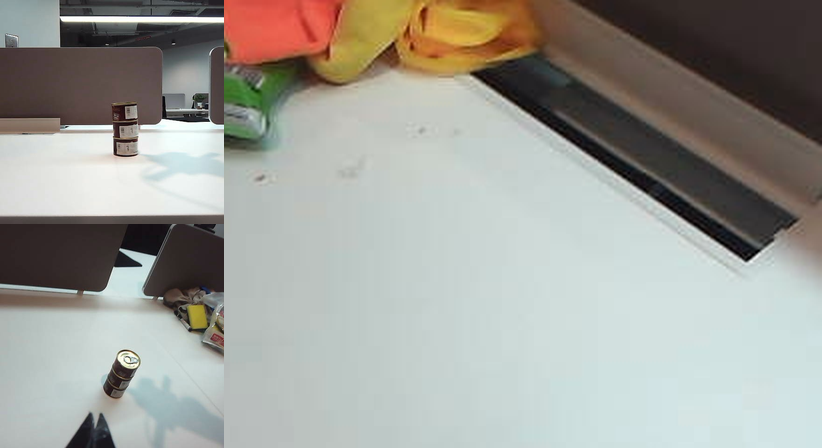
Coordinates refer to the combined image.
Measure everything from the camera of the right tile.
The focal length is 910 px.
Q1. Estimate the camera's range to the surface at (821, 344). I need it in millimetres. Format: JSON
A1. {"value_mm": 642}

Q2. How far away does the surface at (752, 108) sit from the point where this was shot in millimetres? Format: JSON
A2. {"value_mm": 752}

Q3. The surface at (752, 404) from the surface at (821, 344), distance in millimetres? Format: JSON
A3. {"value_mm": 76}

